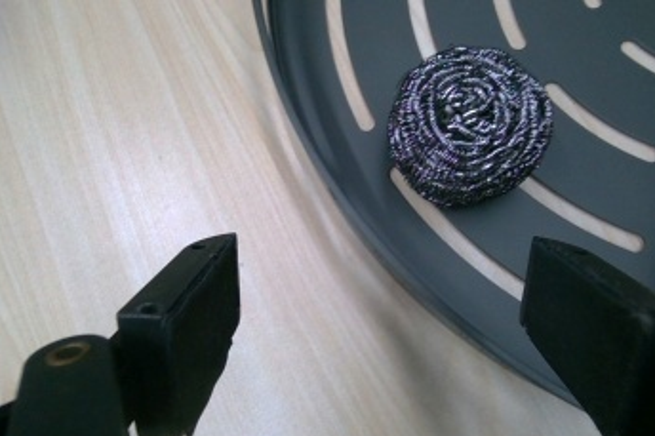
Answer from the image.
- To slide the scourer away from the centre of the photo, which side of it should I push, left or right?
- left
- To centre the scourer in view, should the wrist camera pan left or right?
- right
